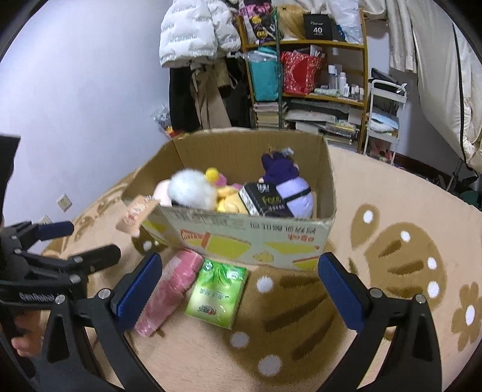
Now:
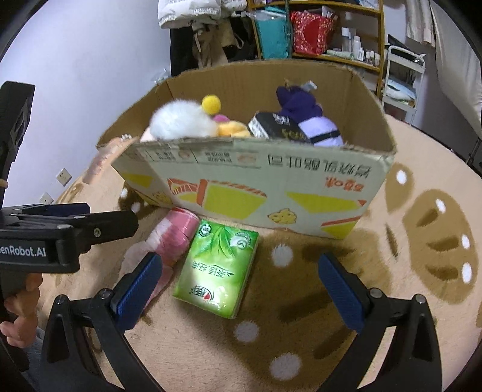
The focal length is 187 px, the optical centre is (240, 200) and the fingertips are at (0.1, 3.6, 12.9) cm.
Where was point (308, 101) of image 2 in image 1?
[286, 166]
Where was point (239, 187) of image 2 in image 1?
[233, 238]
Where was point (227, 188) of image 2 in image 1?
[224, 238]
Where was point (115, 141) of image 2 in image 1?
[140, 199]
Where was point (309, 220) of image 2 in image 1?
[283, 259]
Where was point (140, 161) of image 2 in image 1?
[160, 216]
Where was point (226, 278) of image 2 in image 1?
[224, 300]
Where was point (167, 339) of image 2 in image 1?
[178, 347]
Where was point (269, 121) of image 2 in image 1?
[253, 190]
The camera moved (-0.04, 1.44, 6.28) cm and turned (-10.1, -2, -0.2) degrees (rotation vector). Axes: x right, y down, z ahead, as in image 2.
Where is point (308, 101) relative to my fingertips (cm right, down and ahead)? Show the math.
In image 1: (286, 166)
Lens distortion: too large to triangulate
Depth ≈ 15.4 cm
Right of the camera ≈ 6.6 cm
Down from the camera ≈ -9.6 cm
From the fingertips = (right, down, depth) - fingertips = (6.6, -9.6, 15.4) - (0.1, 3.6, 12.9) = (6.5, -13.2, 2.5) cm
Is that point where the fingertips would close? no
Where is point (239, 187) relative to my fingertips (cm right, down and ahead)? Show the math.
In image 1: (233, 238)
Lens distortion: too large to triangulate
Depth ≈ 12.7 cm
Right of the camera = (x - centre x) · depth / focal length = (239 - 240) · 12.7 / 187 = -0.1 cm
Down from the camera = (y - centre y) · depth / focal length = (187 - 200) · 12.7 / 187 = -0.9 cm
From the fingertips = (right, down, depth) - fingertips = (-0.1, -0.9, 12.7) - (0.1, 3.6, 12.9) = (-0.2, -4.5, -0.2) cm
Is that point where the fingertips would close? no
